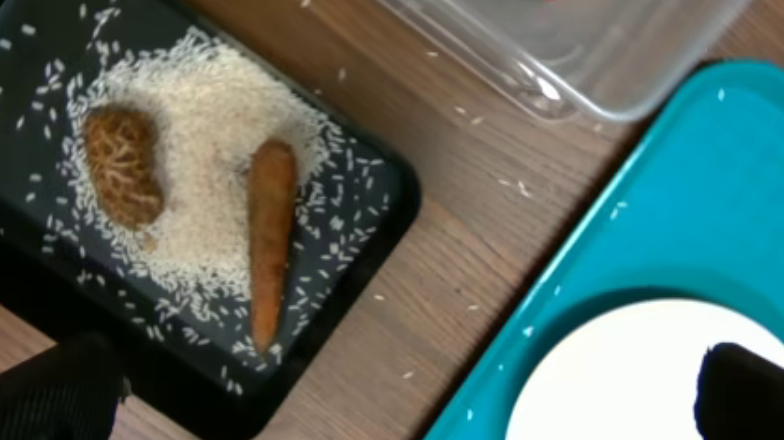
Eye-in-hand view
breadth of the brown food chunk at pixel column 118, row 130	32 millimetres
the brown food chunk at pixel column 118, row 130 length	66 millimetres
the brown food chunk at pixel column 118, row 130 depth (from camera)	321 millimetres
